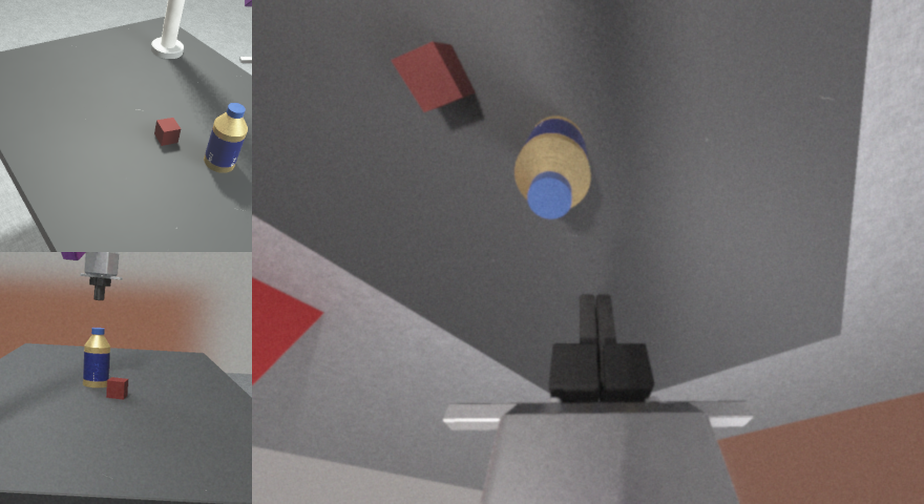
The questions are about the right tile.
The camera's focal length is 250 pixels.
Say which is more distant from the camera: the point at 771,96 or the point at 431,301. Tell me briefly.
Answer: The point at 431,301, by depth.
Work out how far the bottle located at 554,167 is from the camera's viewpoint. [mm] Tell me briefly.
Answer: I'd estimate 174 mm.
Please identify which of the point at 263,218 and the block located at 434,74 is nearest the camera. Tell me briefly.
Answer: Pretty sure it's the block located at 434,74.
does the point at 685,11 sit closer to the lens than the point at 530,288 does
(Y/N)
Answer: Y
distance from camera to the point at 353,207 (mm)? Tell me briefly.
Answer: The camera is 304 mm from the point at 353,207.
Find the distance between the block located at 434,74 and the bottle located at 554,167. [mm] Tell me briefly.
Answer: Around 135 mm.
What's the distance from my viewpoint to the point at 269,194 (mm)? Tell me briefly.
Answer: It's roughly 289 mm from the lens.
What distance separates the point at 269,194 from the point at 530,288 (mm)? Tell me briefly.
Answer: Roughly 327 mm in a straight line.
